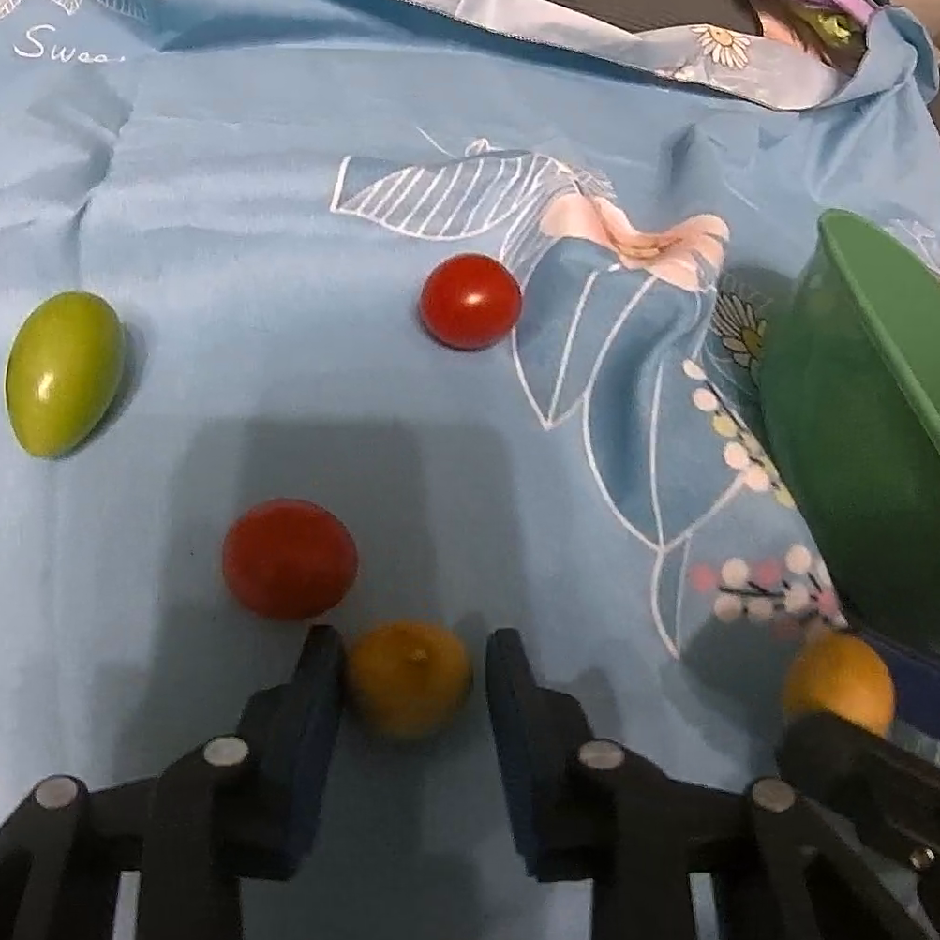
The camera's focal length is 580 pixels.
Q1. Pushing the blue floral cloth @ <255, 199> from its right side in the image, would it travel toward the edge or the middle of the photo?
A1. The edge.

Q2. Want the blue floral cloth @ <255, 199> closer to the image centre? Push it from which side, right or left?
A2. Left.

